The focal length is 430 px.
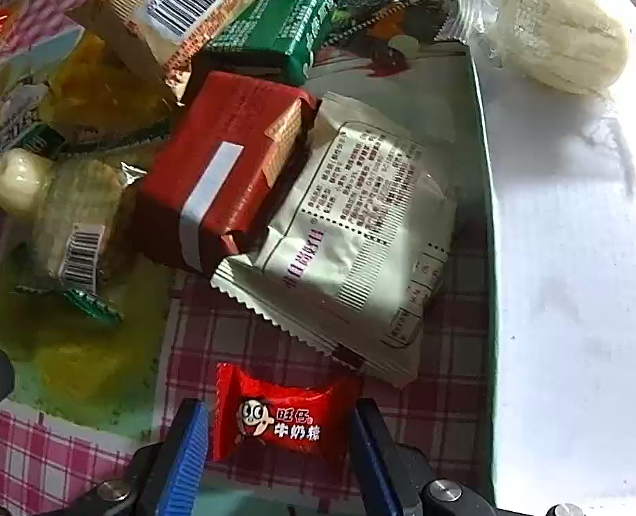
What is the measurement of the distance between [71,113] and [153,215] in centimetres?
7.9

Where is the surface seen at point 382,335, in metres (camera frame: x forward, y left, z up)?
(0.118, -0.018, -0.021)

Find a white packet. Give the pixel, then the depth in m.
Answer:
[355,239], 0.121 m

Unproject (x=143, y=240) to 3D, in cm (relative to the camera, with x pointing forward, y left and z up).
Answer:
(15.0, 6.5, 0.7)

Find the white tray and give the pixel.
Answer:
[614, 260]

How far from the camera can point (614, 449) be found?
0.10m

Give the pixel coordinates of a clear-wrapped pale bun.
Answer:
(557,29)

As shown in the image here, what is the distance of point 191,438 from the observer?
0.09 meters

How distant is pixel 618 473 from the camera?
0.10 meters

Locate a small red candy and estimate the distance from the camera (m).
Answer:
[282, 422], 0.110 m

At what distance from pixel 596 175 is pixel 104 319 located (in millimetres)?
193

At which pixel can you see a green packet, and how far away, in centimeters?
[280,22], 15.5 centimeters

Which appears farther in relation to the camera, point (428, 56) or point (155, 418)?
point (428, 56)

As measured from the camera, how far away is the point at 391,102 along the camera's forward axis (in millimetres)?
160

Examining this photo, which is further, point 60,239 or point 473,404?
point 60,239

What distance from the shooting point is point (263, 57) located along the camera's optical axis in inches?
5.98

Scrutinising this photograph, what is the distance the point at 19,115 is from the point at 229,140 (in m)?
0.13

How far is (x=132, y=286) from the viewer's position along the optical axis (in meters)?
0.15

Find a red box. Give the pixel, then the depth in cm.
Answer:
(223, 161), 13.5 cm

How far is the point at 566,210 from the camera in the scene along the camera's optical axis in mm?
130

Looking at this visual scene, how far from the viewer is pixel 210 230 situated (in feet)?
0.41

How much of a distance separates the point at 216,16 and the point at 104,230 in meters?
0.09

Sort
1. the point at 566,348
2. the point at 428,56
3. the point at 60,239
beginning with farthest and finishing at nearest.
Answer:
the point at 428,56 → the point at 60,239 → the point at 566,348
